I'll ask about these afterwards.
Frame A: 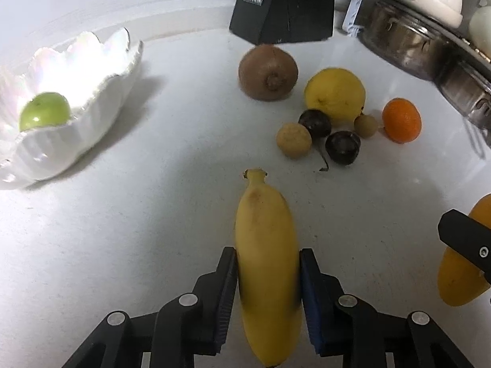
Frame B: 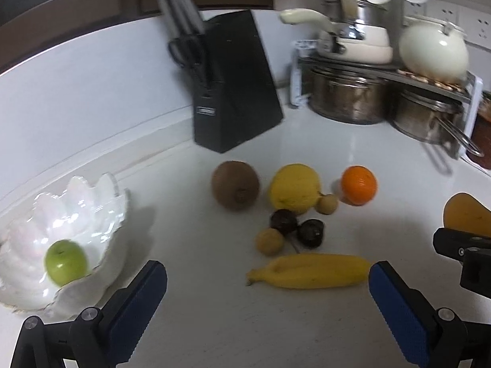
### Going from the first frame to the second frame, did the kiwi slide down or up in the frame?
down

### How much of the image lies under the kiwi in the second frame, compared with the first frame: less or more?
less

